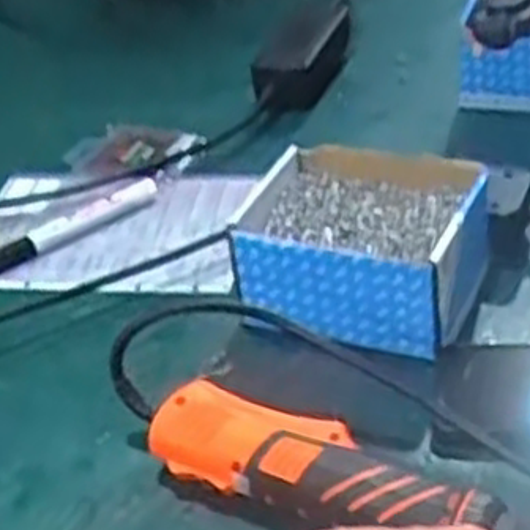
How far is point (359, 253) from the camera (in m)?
0.63
